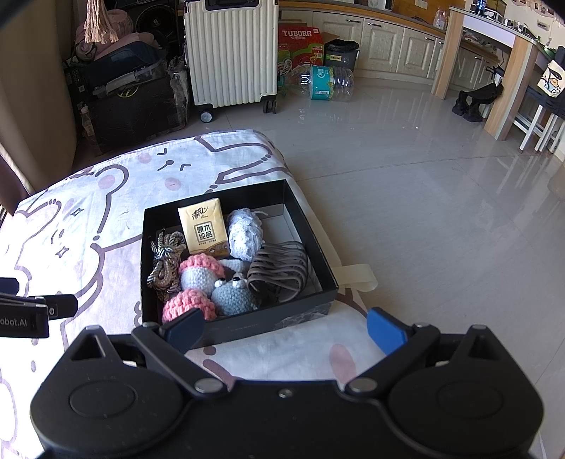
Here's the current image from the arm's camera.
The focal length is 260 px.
1. What is the true 3D distance from the plastic bottle pack at pixel (x=325, y=83) to the black open box at pixel (x=307, y=226), in inches?
approx. 40.1 inches
2. Report the depth value at the white suitcase at pixel (x=231, y=53). (in inches)
approx. 30.3 inches
3. Could you tell me how far apart the tiled floor at pixel (x=424, y=184) and the tan tissue pack at pixel (x=204, y=226) really are, in inches?
approx. 28.6 inches
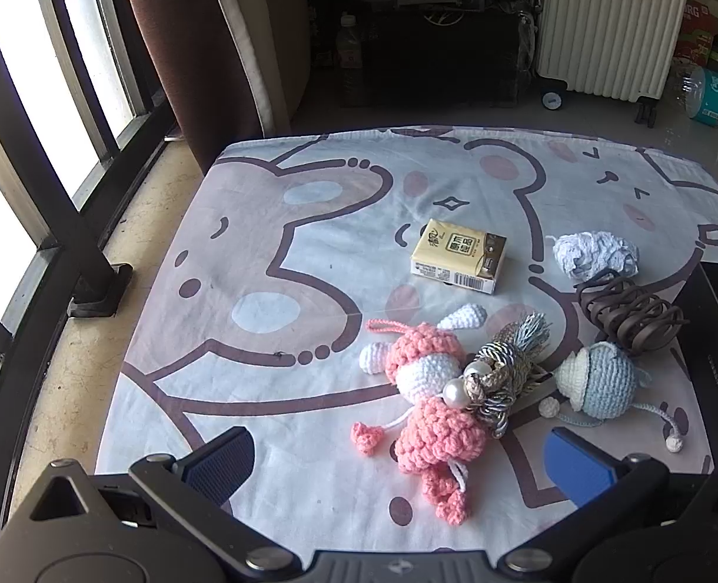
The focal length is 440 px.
4. What is the true 3D distance from pixel (x=375, y=488) to the table at pixel (x=295, y=276), in inches?
approx. 8.2 inches
5. Report the depth value at the table at pixel (x=295, y=276). (in inches)
approx. 15.9 inches
6. Could you tell me how far apart pixel (x=191, y=47) and the pink crochet doll at pixel (x=430, y=412) really are, in inches?
approx. 19.1 inches
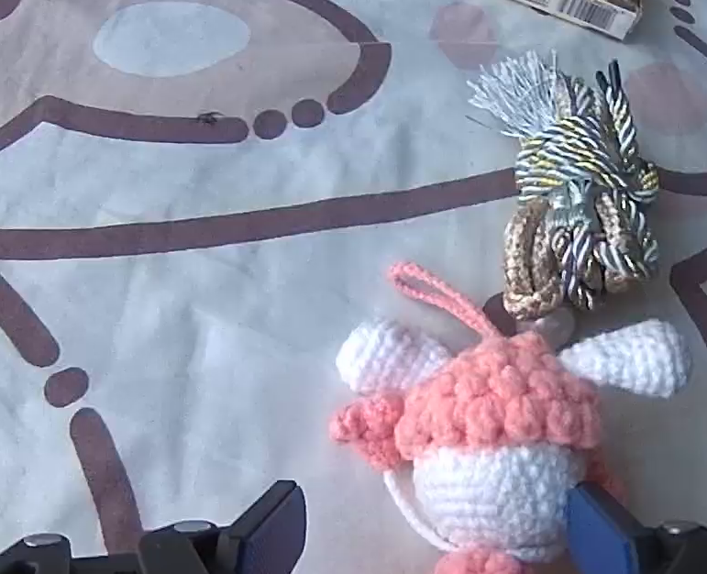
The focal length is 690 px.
7. What is the true 3D distance from the pink doll at pixel (x=485, y=467) to pixel (x=156, y=363), in inches?
approx. 4.1 inches
8. Report the depth value at the tablecloth at pixel (x=72, y=219). (in inches)
approx. 8.7 inches
9. Could you tell me how far apart the tablecloth at pixel (x=72, y=219) and pixel (x=659, y=314) really are, in inches?
approx. 8.1 inches
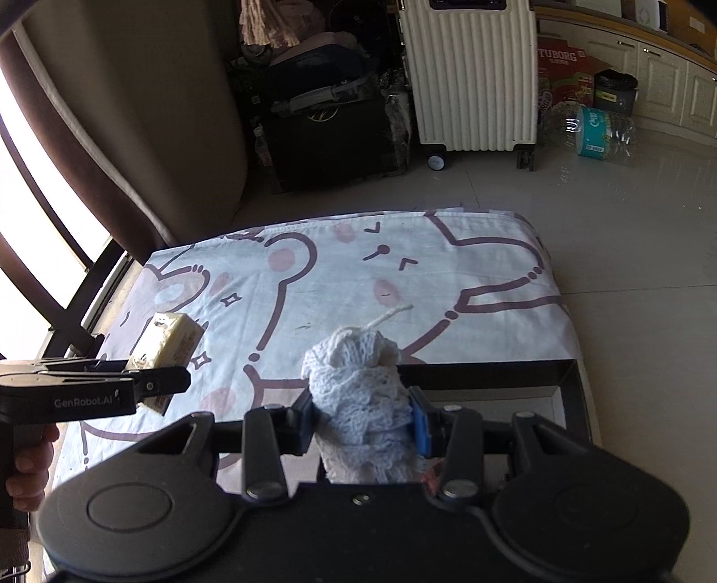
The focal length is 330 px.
10. What is the true 3D distance from pixel (x=214, y=335) to the tissue pack at pixel (x=167, y=340), in inches?
approx. 8.6 inches
11. Report the depth value at the tissue pack at pixel (x=167, y=340). (in inches)
approx. 7.8 inches
12. Could you tell me how far apart the black box at pixel (x=484, y=374) and pixel (x=525, y=175) really are, in inches?
approx. 31.2 inches
